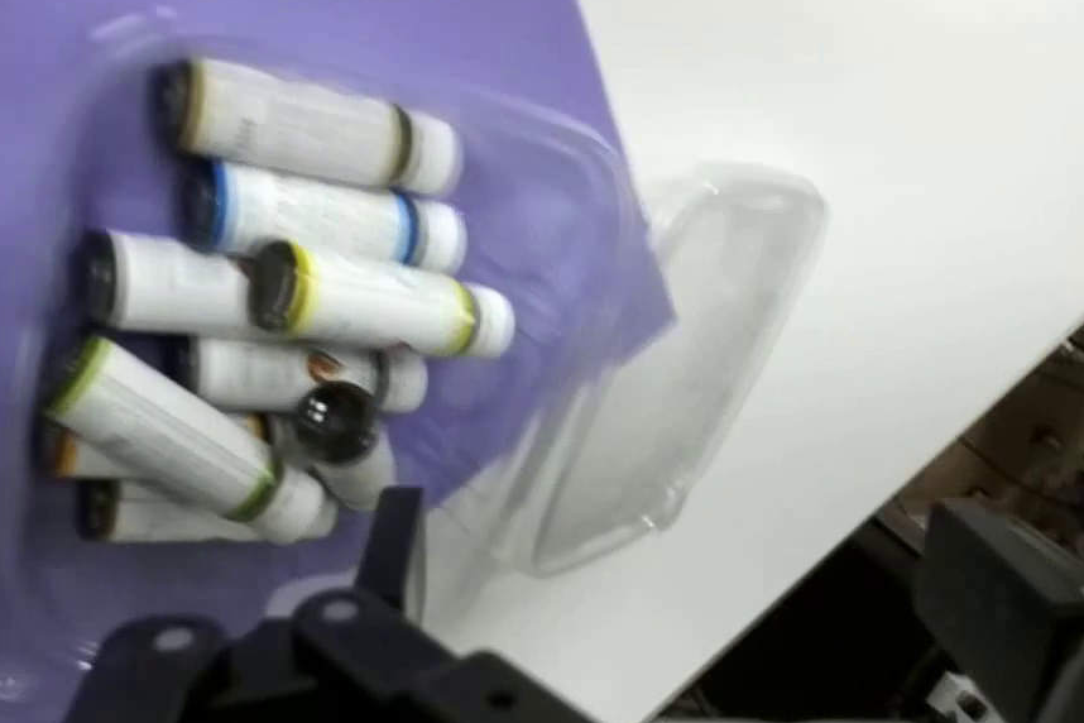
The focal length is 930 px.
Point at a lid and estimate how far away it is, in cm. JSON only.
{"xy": [738, 219], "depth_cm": 37.7}
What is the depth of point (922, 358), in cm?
52.5
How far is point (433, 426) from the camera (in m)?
0.344
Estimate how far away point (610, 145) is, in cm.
31.9
